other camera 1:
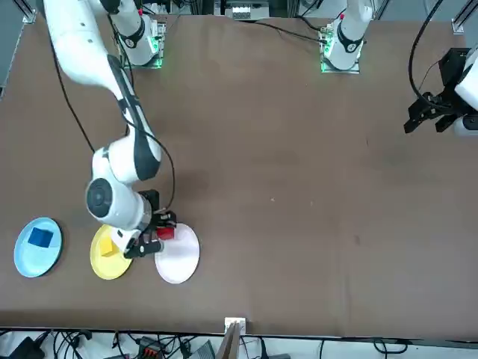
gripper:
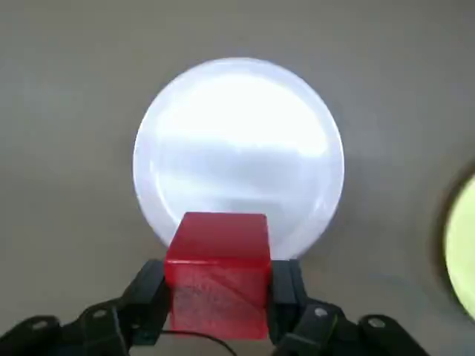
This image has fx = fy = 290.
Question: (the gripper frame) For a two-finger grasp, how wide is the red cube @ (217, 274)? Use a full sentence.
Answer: Width-wise, the red cube @ (217, 274) comes in at 44 millimeters.

